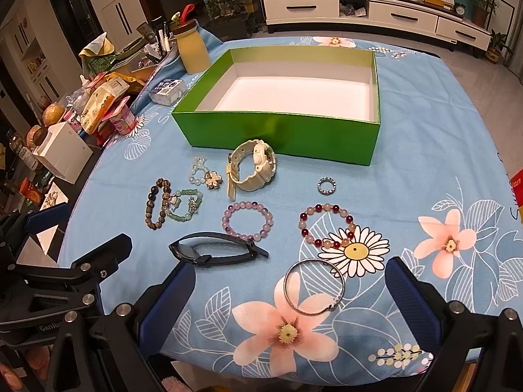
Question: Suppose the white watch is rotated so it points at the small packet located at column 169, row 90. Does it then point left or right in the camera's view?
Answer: left

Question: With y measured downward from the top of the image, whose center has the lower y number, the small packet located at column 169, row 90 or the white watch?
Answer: the small packet

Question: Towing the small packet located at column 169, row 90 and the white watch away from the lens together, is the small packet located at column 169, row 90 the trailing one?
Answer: no

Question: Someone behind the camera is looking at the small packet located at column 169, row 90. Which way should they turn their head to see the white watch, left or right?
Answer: right

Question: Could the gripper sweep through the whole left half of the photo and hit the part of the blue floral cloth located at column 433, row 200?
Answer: no

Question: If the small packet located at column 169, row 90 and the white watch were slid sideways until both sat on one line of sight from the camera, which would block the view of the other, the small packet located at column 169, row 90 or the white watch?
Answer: the white watch

